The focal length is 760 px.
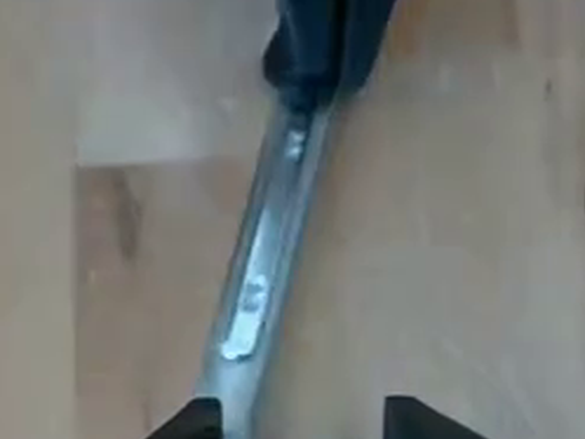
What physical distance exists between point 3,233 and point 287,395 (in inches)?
2.26

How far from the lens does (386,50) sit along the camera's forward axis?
15.2 cm

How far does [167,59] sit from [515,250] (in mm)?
73

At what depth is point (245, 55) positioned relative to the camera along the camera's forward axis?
14.9 centimetres

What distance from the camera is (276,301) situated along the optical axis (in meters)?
0.130

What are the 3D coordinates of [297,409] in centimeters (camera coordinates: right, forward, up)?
(0.1, 12.5, -3.2)

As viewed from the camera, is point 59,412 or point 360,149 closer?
point 59,412

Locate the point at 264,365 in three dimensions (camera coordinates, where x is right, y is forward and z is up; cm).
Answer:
(-0.5, 12.7, -2.5)

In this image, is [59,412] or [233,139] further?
[233,139]

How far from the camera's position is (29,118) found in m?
0.140

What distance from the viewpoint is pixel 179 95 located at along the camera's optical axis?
14.4 centimetres

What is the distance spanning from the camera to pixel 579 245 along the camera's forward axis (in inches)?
5.54

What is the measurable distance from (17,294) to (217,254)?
0.035 m

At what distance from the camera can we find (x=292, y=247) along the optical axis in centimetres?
13.4

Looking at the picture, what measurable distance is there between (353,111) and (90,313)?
0.061 metres

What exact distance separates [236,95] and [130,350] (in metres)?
0.052

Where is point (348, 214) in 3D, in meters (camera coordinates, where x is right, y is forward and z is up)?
(0.010, 0.139, 0.001)

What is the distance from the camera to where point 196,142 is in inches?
5.56

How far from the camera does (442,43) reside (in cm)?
15.4
